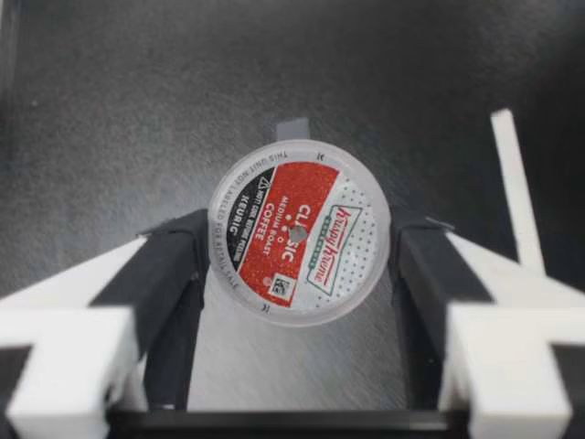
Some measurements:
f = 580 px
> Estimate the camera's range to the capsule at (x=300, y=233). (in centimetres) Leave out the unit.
12.1
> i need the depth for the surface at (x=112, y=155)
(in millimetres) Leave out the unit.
352
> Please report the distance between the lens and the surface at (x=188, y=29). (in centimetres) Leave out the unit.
36.1
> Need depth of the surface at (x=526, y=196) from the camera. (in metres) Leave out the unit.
0.269
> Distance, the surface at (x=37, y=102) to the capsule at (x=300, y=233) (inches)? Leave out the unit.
12.7
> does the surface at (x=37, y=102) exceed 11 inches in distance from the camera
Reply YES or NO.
YES
